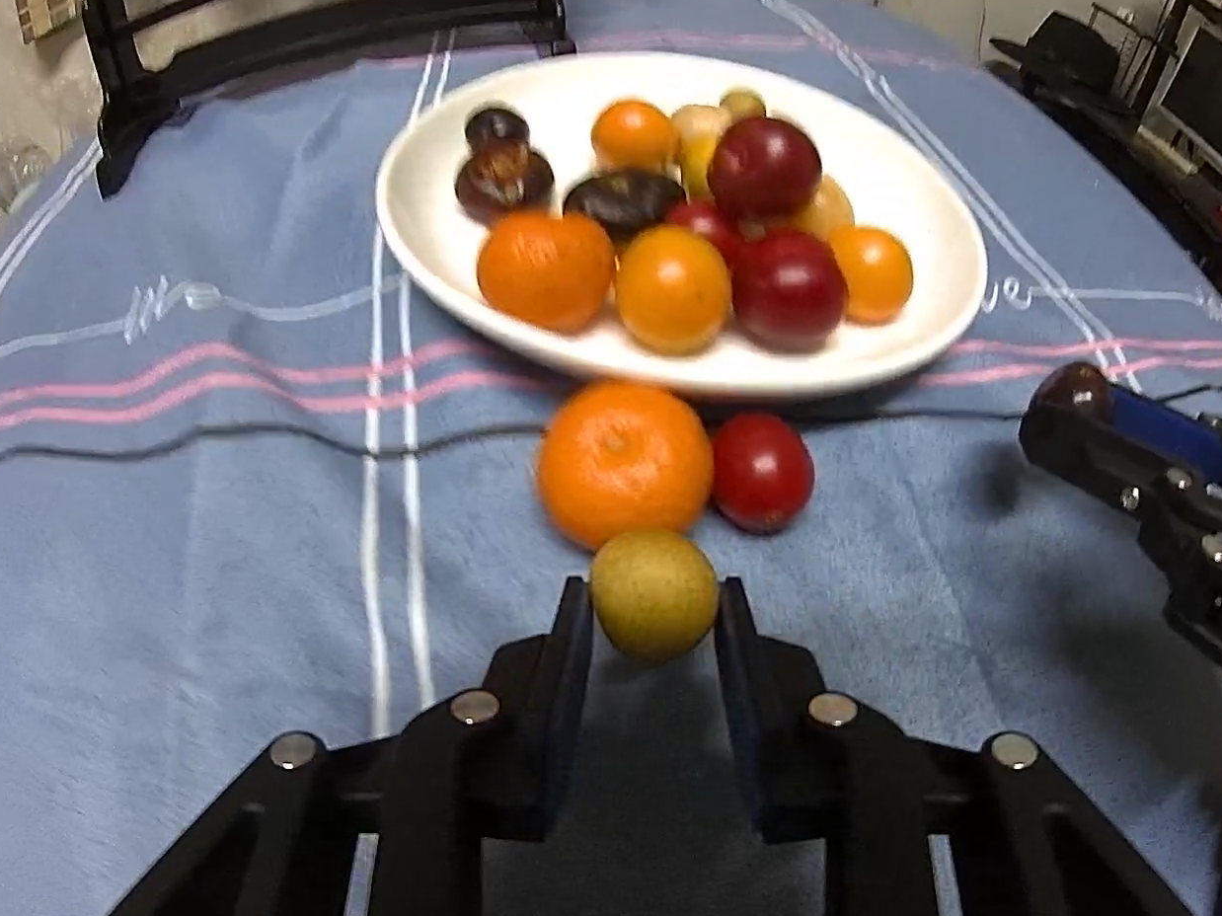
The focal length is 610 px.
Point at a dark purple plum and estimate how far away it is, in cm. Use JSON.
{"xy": [1078, 388], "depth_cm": 13.4}
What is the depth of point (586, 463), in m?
0.144
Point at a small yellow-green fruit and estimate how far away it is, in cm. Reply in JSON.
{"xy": [652, 594], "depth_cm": 10.9}
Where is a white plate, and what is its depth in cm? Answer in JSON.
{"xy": [936, 247], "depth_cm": 23.8}
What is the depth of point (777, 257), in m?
0.182
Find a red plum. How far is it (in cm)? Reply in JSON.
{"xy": [762, 471], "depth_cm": 15.6}
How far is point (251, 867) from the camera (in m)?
0.042
